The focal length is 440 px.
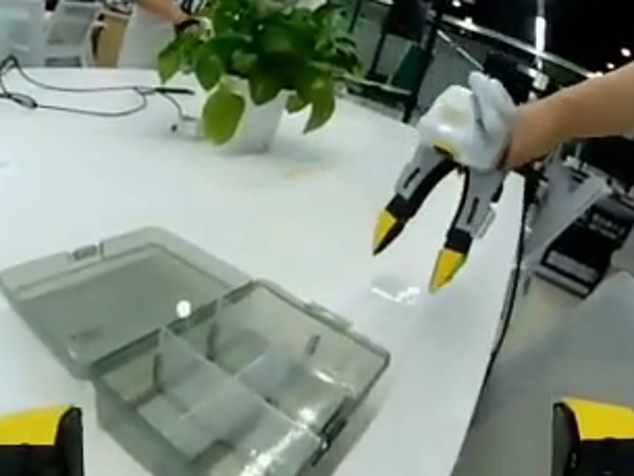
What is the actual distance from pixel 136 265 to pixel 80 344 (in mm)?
106

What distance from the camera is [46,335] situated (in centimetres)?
22.0

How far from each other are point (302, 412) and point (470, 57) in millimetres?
5520

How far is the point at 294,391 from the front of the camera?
0.294 m

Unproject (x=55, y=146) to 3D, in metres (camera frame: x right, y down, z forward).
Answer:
(-0.367, -0.124, 0.525)

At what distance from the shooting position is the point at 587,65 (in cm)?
491.1

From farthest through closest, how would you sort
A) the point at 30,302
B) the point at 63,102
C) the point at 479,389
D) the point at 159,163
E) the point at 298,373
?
the point at 63,102
the point at 159,163
the point at 479,389
the point at 298,373
the point at 30,302

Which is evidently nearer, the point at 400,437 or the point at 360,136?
the point at 400,437

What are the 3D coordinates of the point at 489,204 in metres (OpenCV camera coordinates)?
(0.162, -0.030, 0.388)

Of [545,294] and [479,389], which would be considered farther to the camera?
[545,294]

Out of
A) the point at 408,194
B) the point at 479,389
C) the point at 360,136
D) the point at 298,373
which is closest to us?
the point at 298,373

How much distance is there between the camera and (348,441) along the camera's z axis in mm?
268

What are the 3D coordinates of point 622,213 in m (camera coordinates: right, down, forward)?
(2.046, -0.142, 2.415)

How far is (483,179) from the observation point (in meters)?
0.386

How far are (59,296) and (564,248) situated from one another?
312.5 cm

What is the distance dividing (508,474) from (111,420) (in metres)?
0.255

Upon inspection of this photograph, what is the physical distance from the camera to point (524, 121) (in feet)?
1.239

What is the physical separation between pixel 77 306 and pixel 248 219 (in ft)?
0.928

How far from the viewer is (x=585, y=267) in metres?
2.679

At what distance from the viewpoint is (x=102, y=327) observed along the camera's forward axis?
251mm

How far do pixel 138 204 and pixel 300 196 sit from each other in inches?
10.08

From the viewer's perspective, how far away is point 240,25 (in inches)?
26.12
